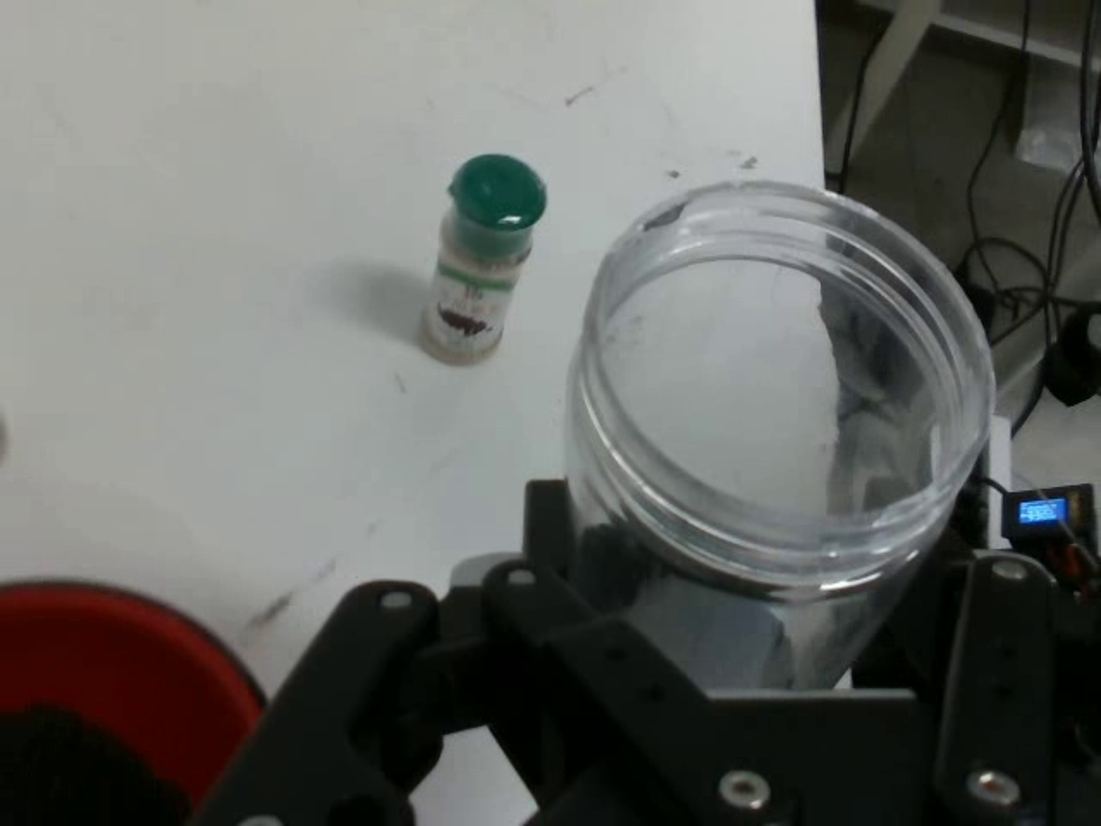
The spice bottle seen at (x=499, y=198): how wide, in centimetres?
3.3 cm.
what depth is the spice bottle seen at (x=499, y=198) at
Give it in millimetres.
391 mm.
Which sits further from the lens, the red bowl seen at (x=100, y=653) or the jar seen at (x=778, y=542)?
The red bowl.
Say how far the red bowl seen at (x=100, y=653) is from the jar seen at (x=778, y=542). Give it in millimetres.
277 mm.
